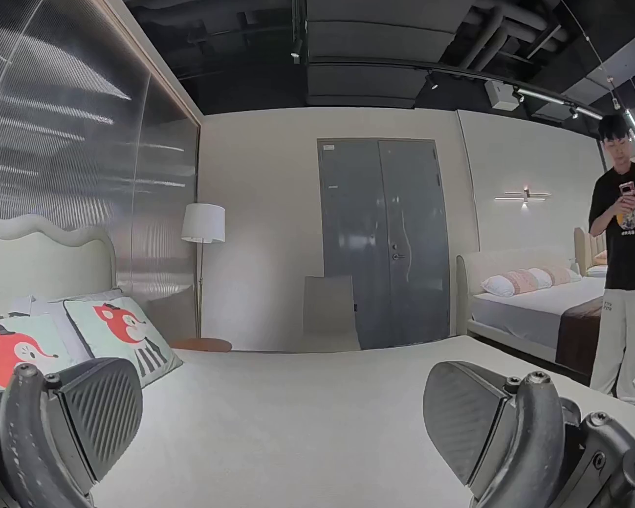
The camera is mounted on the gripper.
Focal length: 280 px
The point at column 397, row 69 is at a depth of 2.306 m.
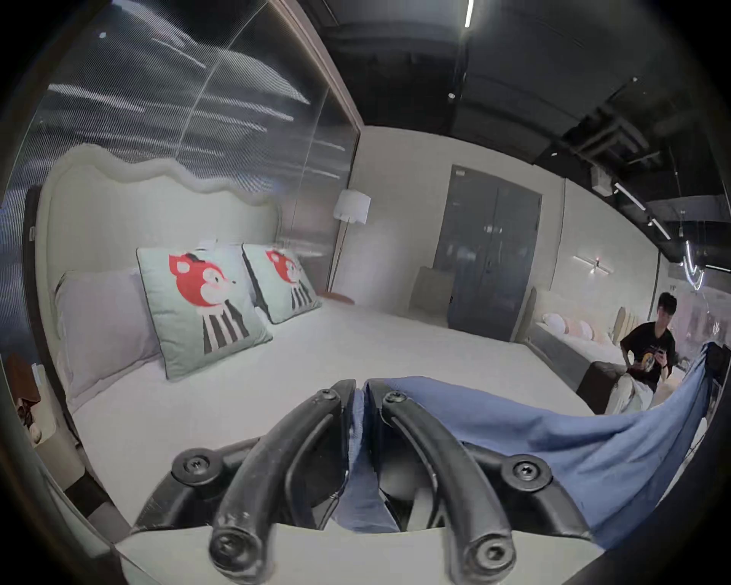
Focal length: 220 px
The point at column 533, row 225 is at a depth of 2.380 m.
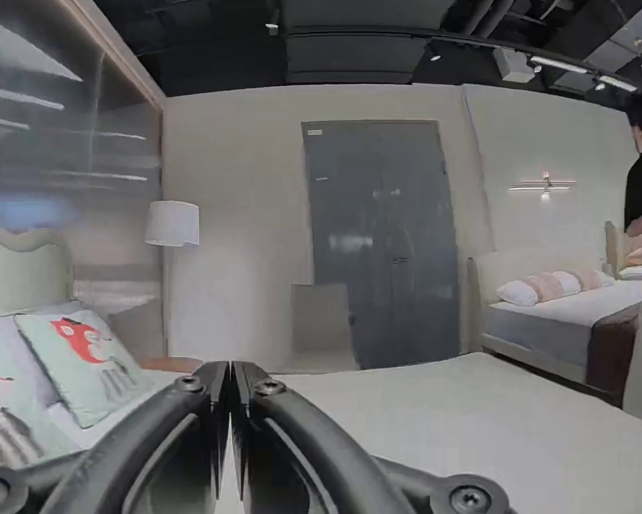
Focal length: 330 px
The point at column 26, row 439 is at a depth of 0.409 m.
